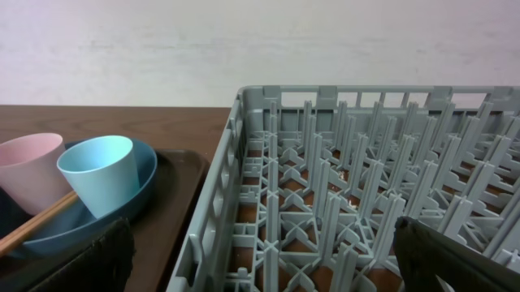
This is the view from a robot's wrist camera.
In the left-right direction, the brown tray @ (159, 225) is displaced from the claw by 12.0 centimetres left.
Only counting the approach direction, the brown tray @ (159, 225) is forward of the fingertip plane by 17.7 centimetres.
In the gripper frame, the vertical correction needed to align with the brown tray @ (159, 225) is 15.1 centimetres down.
